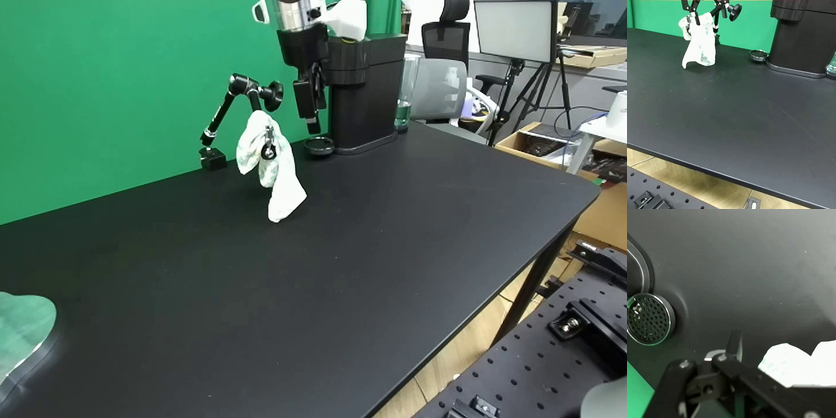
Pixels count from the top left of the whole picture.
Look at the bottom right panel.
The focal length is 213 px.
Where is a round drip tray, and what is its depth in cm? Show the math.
Pixel: (649, 318)
Opposite edges: (629, 298), (666, 337)
Size in the image = √((666 - 629)² + (337 - 298)²) = 54 px
Physical size ≈ 8.9 cm
Depth = focal length · physical size / size in the image = 213 · 8.9 / 54 = 35.1 cm
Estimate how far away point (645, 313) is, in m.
0.358
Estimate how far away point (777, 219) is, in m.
0.323
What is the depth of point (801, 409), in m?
0.072
